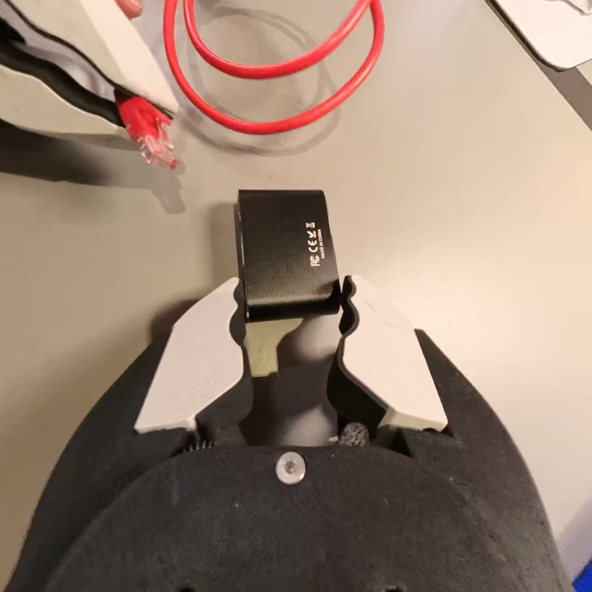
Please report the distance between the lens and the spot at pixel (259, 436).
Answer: 13.2 cm.
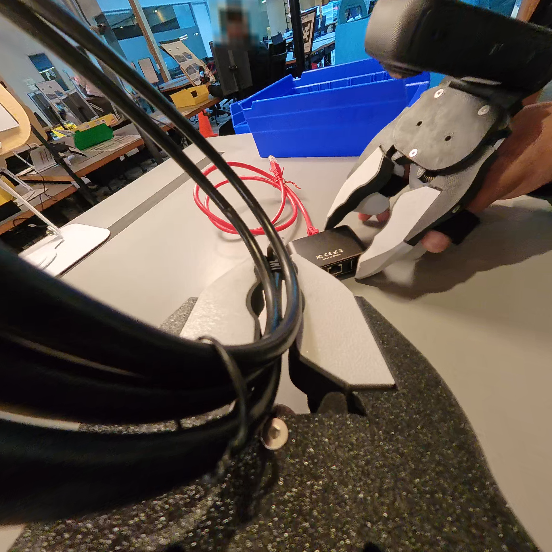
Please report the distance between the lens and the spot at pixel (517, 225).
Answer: 22.6 cm.
